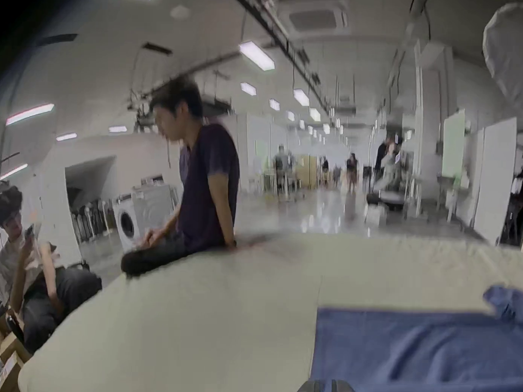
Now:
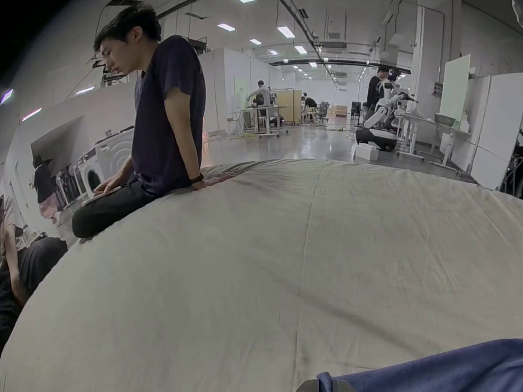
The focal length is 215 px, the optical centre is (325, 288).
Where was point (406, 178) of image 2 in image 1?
[401, 246]
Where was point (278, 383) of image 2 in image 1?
[301, 382]
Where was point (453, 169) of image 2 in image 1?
[457, 225]
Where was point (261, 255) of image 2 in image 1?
[290, 307]
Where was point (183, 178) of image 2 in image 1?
[220, 240]
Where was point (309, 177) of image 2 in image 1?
[324, 248]
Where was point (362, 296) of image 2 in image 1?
[357, 334]
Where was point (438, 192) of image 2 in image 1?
[428, 256]
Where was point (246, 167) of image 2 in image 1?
[272, 236]
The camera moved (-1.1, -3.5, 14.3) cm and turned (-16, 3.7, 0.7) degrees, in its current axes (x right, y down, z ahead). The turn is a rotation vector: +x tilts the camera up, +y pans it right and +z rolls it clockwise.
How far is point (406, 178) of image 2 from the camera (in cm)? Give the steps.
Match in image 1: (401, 246)
Lens distortion: too large to triangulate
Depth by eye ≈ 61.2 cm
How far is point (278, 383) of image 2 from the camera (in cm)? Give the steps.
Match in image 1: (301, 382)
Lens distortion: too large to triangulate
Depth by eye ≈ 18.4 cm
